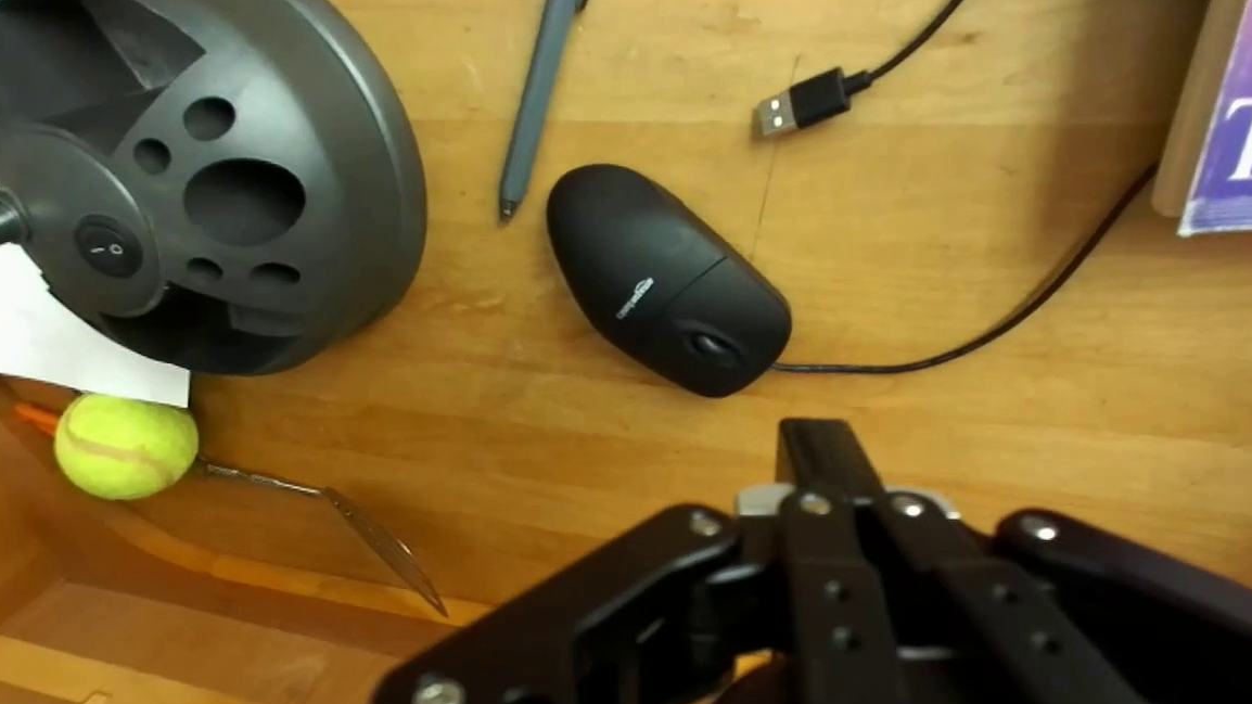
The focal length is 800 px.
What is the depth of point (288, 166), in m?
0.27
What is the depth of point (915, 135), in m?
0.26
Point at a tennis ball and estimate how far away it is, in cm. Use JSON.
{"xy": [127, 445], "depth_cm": 40.8}
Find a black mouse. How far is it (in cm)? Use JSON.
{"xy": [653, 273], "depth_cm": 28.7}
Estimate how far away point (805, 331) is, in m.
0.31
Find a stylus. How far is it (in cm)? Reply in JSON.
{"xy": [539, 102], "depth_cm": 28.9}
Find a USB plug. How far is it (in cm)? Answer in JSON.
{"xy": [806, 104], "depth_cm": 25.9}
